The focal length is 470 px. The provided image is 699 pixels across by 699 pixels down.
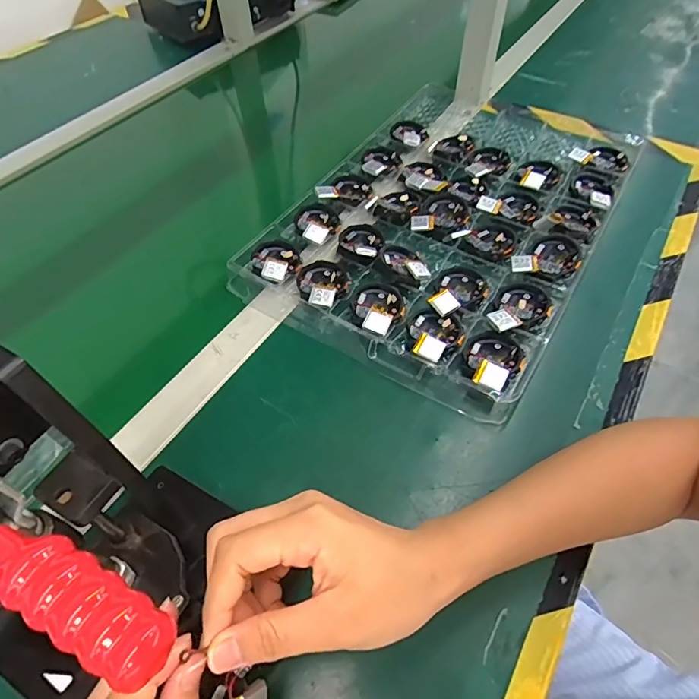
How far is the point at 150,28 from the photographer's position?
0.888 m

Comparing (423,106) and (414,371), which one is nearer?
(414,371)

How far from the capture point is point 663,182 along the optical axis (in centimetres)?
54.2

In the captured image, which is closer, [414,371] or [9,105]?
[414,371]

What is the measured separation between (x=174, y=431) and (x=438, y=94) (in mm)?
573

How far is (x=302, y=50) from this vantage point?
3.246 feet

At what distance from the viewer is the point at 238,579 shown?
205 millimetres

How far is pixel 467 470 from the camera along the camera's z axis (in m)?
0.348

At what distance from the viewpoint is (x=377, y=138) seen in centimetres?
60.2

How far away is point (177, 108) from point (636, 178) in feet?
2.467

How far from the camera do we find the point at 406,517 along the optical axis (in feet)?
1.096

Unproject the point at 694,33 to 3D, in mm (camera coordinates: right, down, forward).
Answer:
(610, -559, 828)

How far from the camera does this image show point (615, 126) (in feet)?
2.264

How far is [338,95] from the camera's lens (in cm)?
96.7

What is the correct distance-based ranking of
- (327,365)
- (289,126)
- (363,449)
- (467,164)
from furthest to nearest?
(289,126), (467,164), (327,365), (363,449)

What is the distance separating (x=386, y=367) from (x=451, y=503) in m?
0.121

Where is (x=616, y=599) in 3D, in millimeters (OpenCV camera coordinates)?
(552, 517, 967)

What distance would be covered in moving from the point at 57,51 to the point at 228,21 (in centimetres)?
34.3

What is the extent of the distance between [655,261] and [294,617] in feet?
1.583

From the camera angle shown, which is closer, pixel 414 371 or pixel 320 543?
pixel 320 543

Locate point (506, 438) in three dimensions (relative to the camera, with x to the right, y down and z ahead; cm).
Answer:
(11.9, 6.8, 35.5)

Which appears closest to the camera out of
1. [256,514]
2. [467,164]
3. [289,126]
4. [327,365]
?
[256,514]

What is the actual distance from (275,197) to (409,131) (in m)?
0.522
